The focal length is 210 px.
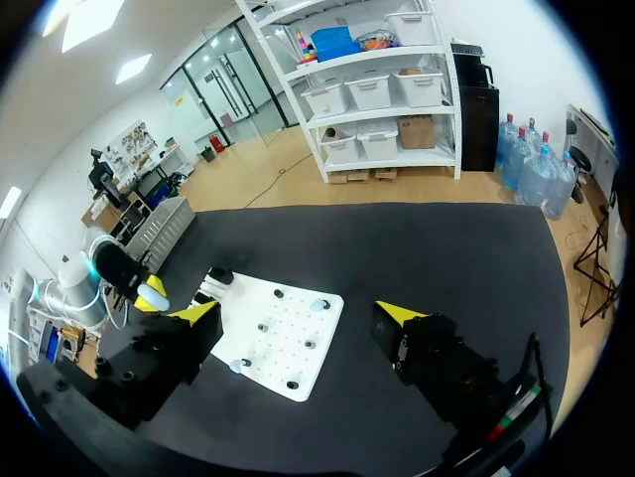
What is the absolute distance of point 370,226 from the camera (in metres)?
0.35

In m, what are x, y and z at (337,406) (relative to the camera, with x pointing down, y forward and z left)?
(0.208, 0.182, -0.039)

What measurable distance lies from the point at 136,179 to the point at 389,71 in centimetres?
282.1

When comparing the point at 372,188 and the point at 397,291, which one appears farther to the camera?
the point at 372,188

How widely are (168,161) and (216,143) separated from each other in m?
1.13

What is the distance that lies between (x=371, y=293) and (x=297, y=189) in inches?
68.50

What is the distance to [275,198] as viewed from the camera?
1979 millimetres

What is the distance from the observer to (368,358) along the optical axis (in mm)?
214

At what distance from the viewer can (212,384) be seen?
0.25 m

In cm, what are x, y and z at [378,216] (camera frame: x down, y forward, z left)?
(-2.8, 36.0, -13.2)

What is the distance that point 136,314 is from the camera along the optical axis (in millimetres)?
432

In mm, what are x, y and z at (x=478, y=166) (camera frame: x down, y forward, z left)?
(-514, 1165, -1365)

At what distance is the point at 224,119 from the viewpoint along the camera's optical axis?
3561 mm

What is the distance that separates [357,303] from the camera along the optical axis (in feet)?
0.89

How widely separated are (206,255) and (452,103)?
1.57m

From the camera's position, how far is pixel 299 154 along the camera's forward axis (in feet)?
7.97

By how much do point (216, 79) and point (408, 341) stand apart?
4.28 m

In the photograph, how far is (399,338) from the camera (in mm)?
75

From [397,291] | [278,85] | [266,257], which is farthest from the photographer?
[278,85]

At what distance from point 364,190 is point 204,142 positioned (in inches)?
160.60

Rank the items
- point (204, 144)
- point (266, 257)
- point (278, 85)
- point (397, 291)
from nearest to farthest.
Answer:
point (397, 291) → point (266, 257) → point (278, 85) → point (204, 144)

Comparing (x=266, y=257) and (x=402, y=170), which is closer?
(x=266, y=257)

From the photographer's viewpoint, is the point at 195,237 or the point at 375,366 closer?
the point at 375,366
